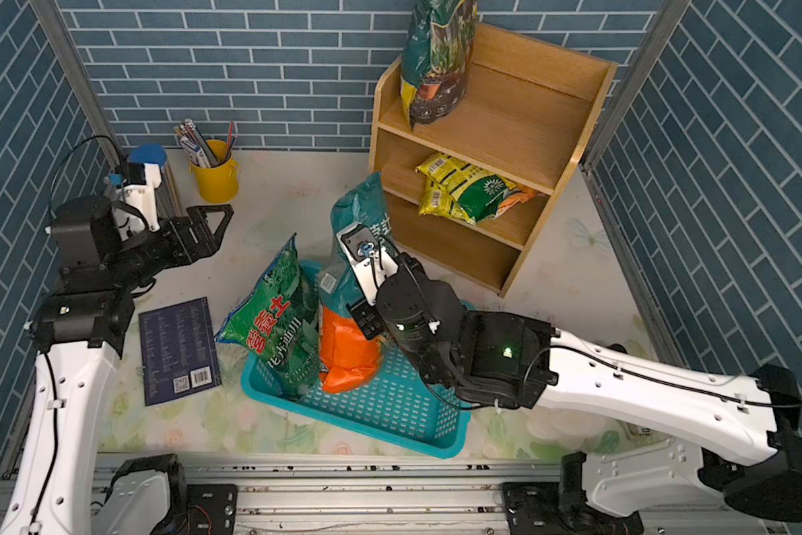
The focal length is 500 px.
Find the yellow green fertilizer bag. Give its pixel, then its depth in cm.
(448, 186), 89.1 cm
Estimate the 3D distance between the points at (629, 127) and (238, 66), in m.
0.885
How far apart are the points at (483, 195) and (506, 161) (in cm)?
11.2
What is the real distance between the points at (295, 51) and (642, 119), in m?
0.764
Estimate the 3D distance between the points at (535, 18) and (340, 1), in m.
0.390
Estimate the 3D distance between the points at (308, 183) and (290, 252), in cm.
42.5
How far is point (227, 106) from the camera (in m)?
1.148
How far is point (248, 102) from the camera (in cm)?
114.4
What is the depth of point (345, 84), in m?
1.096
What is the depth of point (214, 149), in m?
1.116
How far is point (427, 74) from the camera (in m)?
0.739
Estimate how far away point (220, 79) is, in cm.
109.3
